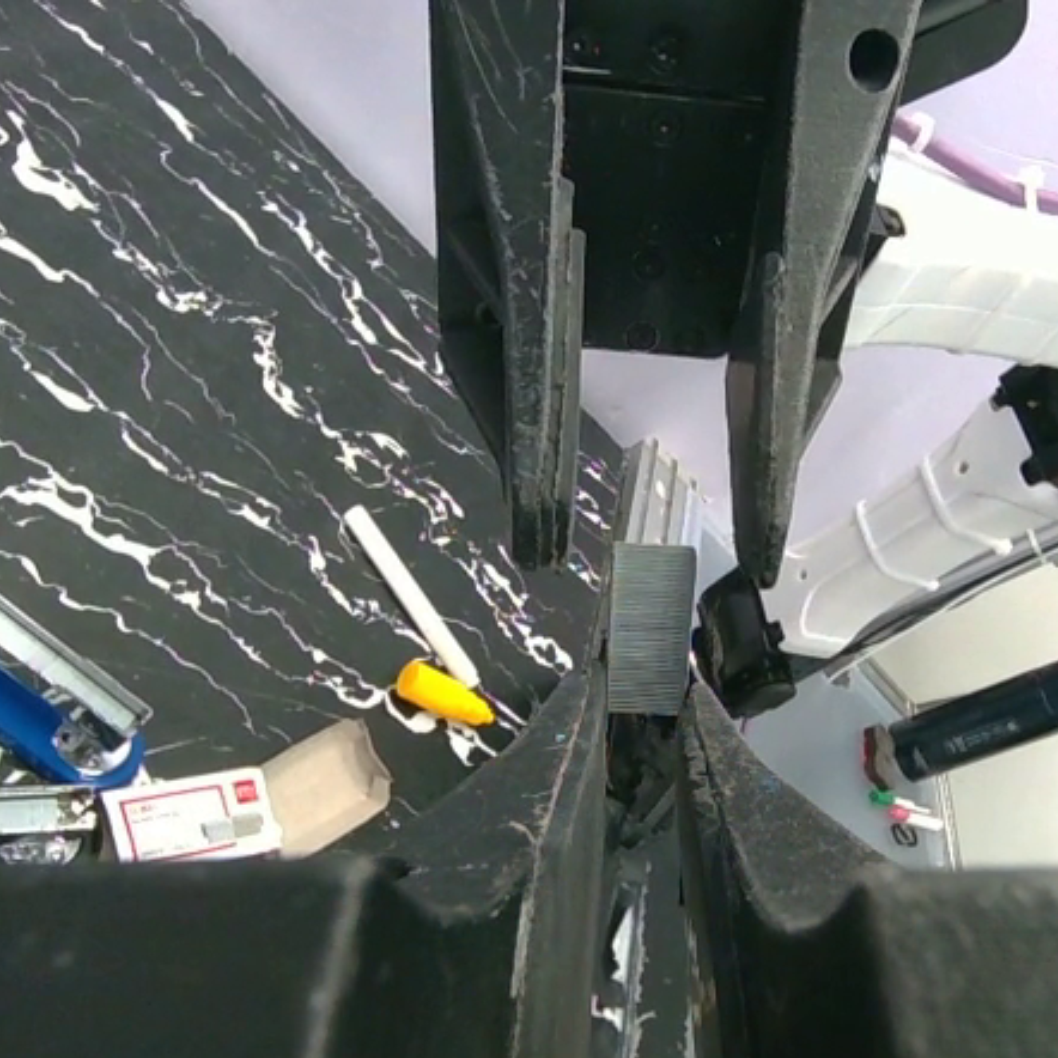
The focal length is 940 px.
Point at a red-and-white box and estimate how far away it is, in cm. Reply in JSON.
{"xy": [214, 815], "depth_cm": 38.1}
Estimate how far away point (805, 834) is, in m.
0.08
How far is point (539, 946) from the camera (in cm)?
6.7
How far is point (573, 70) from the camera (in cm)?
16.4
